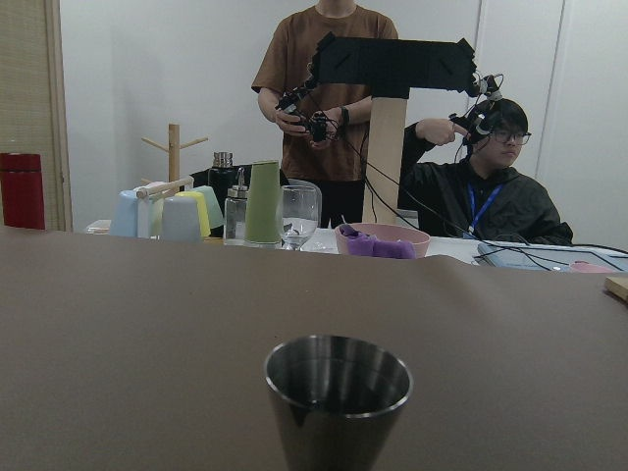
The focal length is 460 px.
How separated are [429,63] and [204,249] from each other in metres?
0.855

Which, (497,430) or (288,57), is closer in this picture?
(497,430)

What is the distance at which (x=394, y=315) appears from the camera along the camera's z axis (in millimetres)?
500

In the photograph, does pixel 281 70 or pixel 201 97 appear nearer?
pixel 281 70

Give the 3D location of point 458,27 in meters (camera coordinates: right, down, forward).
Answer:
(0.770, -1.123, 2.436)

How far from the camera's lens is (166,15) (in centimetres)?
247.3

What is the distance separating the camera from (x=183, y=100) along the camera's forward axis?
258.0 centimetres

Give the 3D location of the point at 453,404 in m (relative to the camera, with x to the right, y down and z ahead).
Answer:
(0.103, 0.124, 0.339)

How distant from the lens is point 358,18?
68.47 inches

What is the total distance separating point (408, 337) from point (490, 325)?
4.13 inches

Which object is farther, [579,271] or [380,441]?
[579,271]

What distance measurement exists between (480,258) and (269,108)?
102.6cm

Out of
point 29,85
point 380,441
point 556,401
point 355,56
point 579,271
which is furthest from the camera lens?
point 29,85

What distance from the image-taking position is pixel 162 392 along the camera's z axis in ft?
1.085

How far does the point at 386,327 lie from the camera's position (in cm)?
46.7

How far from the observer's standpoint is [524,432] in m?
0.311

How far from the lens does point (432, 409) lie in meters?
0.332

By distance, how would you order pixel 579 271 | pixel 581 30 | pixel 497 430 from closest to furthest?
pixel 497 430 → pixel 579 271 → pixel 581 30

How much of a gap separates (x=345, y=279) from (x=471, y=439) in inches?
12.79

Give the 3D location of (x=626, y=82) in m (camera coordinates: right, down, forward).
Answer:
(1.687, -0.839, 2.452)

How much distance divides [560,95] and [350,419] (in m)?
2.824

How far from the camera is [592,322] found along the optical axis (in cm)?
51.3

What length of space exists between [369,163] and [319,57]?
31.9cm
